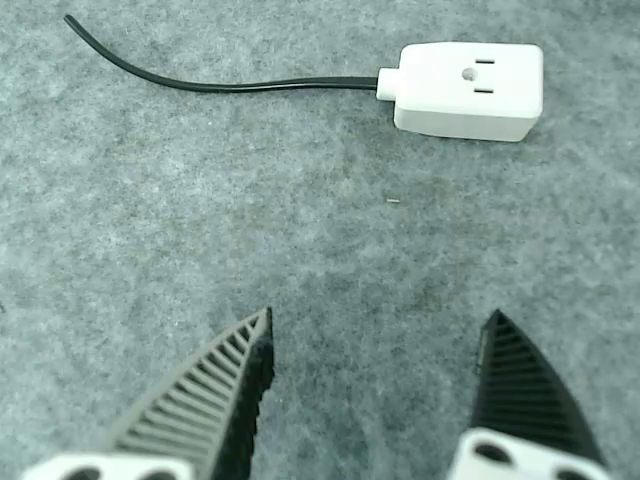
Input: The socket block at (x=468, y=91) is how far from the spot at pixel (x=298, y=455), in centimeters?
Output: 13.3 cm
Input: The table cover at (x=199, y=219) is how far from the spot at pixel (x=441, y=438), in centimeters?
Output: 11.0 cm
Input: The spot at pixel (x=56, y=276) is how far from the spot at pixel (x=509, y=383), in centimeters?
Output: 14.7 cm
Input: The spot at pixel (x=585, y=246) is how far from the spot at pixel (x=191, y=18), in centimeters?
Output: 17.6 cm
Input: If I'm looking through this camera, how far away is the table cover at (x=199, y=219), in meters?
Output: 0.164 m
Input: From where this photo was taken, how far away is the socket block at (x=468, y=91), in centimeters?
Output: 15.6 cm
